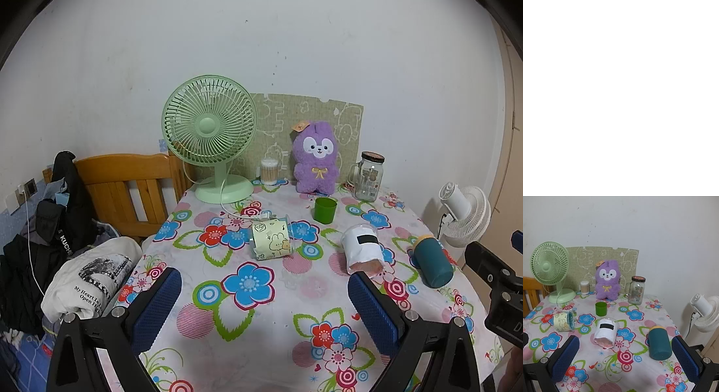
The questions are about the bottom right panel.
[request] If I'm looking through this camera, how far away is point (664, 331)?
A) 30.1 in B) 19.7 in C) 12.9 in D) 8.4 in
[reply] C)
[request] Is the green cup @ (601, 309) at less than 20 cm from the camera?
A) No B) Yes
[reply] A)
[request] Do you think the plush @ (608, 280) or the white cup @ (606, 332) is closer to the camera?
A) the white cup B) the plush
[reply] A)
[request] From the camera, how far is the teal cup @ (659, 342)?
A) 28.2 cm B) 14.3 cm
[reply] A)
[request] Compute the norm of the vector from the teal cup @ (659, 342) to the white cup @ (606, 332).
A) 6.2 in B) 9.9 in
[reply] A)
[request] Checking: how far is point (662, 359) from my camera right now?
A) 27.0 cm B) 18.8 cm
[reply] A)
